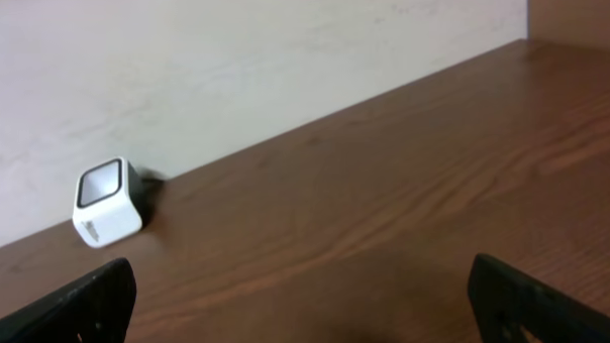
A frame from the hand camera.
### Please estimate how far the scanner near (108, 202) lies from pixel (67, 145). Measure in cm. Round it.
18

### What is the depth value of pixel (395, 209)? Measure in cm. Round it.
35

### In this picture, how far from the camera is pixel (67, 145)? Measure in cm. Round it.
55

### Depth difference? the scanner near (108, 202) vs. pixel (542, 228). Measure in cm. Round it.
19

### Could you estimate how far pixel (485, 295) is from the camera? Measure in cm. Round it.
9

